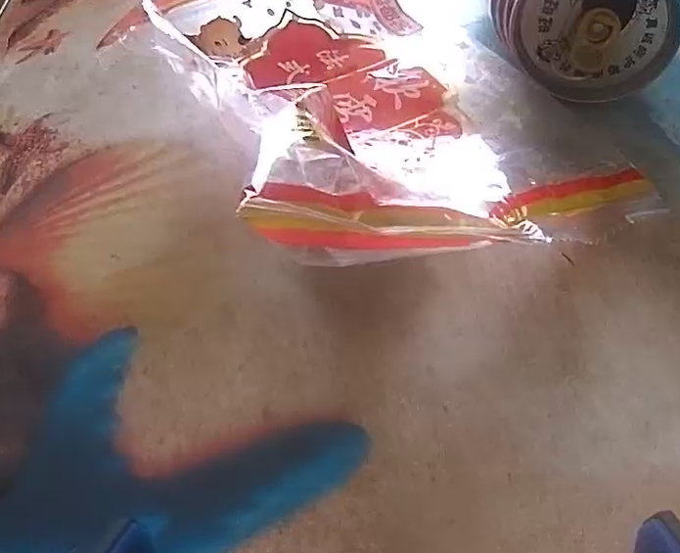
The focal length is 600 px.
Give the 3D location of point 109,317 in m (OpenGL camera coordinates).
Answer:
(-0.062, -0.010, -0.154)

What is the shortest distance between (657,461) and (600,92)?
13.0cm

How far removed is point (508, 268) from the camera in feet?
0.500

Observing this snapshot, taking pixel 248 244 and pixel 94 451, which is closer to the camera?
pixel 94 451

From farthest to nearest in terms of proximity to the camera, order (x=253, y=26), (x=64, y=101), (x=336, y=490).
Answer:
(x=64, y=101) > (x=253, y=26) > (x=336, y=490)

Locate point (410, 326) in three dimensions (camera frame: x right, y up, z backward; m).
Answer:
(0.017, -0.012, -0.144)

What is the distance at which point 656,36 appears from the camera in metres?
0.170

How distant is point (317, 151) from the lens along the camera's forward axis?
0.124 metres

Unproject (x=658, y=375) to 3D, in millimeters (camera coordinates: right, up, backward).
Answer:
(76, -22, -129)

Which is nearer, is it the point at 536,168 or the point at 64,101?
the point at 536,168

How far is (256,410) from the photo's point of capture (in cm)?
13.3

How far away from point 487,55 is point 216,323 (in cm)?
13.3

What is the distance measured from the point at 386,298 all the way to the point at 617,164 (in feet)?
0.289

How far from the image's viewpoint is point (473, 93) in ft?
0.614

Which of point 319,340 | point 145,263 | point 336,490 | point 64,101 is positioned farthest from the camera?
point 64,101

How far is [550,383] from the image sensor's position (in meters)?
0.130

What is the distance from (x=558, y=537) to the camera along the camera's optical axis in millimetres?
108

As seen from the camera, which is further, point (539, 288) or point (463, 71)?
point (463, 71)

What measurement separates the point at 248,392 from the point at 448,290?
0.055 metres

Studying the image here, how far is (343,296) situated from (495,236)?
0.042 metres

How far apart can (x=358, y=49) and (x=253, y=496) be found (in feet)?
0.486

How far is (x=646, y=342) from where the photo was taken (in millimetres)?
135

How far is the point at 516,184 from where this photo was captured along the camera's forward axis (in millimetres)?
153
